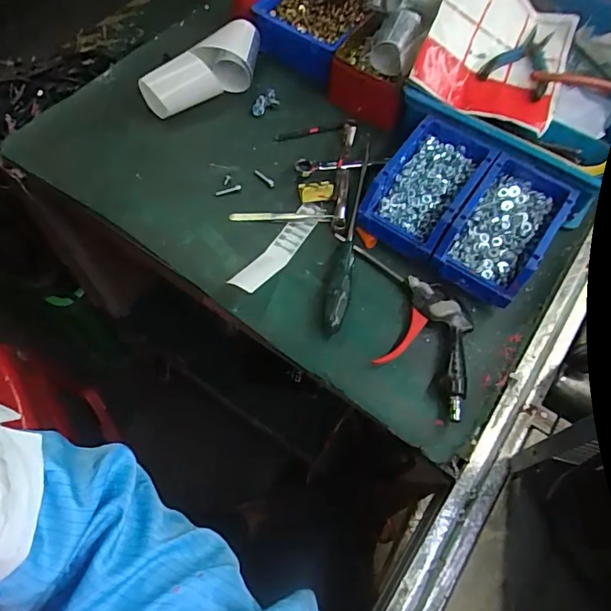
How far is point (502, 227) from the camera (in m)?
0.559
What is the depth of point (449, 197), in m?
0.583
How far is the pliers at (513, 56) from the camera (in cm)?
68.6
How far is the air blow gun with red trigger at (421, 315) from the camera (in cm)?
56.0
